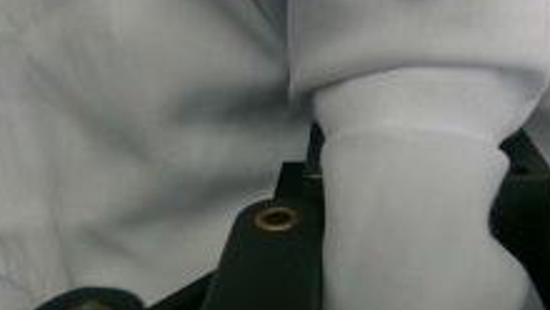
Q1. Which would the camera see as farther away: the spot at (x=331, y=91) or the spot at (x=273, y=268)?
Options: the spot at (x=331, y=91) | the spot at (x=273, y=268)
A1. the spot at (x=331, y=91)

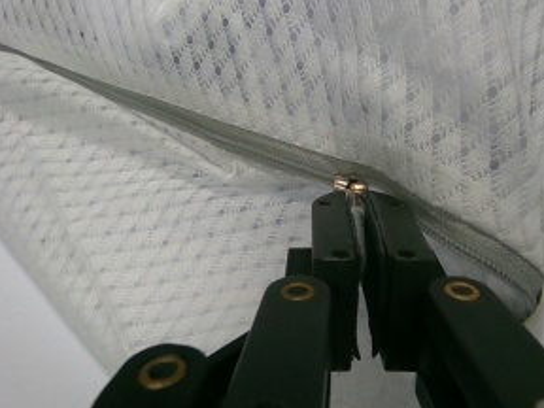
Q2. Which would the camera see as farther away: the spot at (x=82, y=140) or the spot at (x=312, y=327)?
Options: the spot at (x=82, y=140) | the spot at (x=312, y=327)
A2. the spot at (x=82, y=140)

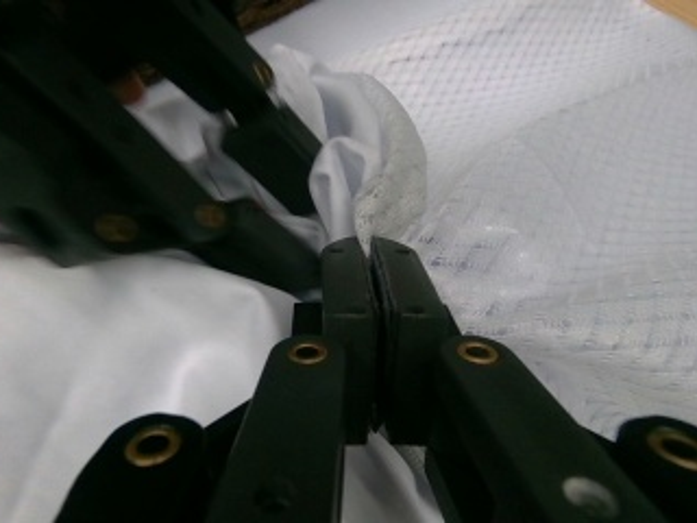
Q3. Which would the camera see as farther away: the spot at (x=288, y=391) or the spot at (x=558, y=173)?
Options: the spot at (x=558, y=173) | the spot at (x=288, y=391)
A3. the spot at (x=558, y=173)

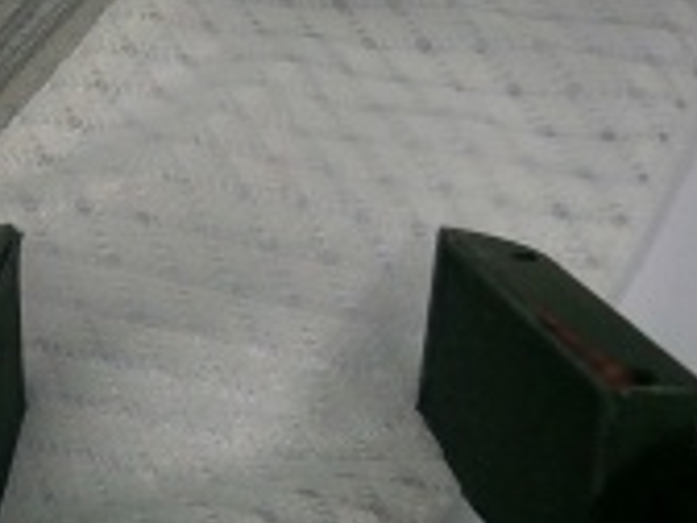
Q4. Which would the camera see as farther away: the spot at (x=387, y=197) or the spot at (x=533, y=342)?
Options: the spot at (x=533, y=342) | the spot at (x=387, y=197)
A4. the spot at (x=387, y=197)

